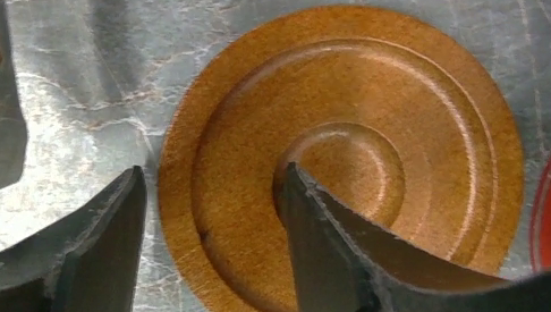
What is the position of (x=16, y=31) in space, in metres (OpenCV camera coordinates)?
(-0.081, -0.039, 0.143)

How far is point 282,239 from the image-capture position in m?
0.158

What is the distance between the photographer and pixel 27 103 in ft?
0.484

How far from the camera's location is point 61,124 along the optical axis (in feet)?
0.491

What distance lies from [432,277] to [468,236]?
0.095 metres

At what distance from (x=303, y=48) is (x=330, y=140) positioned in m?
0.029

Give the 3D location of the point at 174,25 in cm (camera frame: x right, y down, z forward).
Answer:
(-3.2, -4.0, 14.7)

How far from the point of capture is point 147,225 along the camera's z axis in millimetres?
158

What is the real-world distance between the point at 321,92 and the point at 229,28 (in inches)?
1.35

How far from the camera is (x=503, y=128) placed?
15.4 cm

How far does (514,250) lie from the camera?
0.172 meters

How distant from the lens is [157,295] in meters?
0.163

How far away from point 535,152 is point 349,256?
109mm

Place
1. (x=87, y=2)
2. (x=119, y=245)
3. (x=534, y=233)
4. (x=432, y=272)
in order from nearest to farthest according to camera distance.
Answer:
(x=432, y=272), (x=119, y=245), (x=87, y=2), (x=534, y=233)

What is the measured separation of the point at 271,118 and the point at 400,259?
0.245ft

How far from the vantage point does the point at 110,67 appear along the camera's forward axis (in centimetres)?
14.8

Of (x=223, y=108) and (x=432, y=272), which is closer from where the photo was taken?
(x=432, y=272)

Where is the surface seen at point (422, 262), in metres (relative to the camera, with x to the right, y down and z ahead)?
(0.023, 0.017, 0.083)

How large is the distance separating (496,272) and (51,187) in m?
0.143

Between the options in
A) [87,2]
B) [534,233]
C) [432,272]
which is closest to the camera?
[432,272]

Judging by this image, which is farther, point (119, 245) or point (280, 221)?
point (280, 221)

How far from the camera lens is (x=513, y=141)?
0.155 metres
